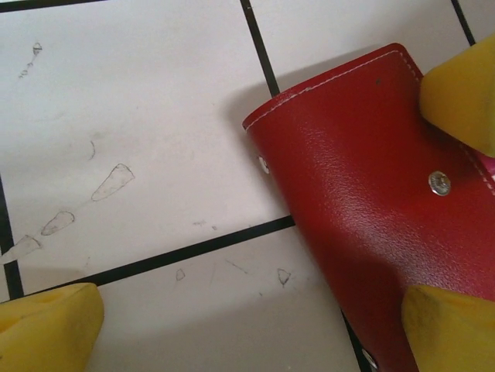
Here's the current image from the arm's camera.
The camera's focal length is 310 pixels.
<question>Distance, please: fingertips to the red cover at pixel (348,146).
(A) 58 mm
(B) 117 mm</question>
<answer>A</answer>
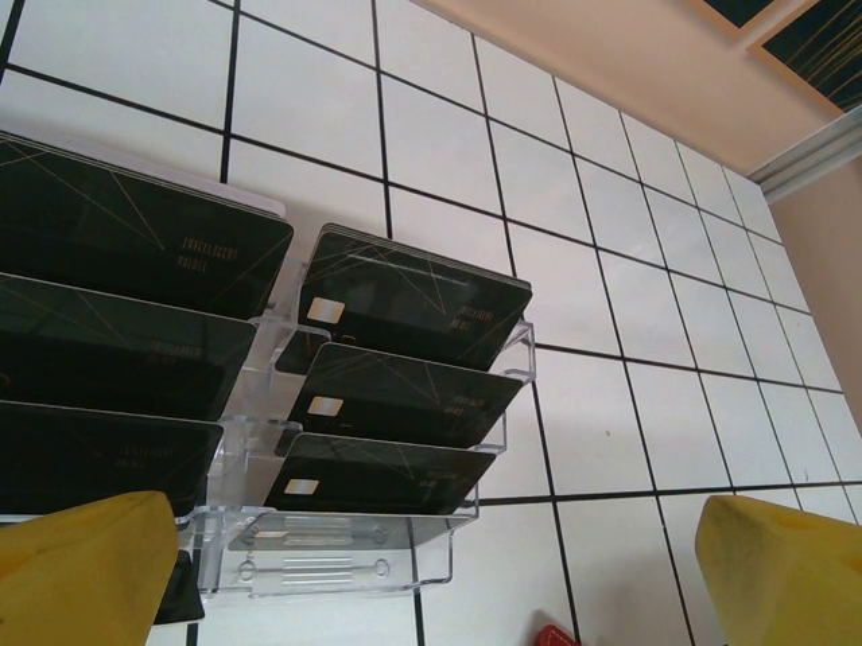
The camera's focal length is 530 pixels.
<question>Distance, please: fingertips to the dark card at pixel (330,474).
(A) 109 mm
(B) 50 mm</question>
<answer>A</answer>
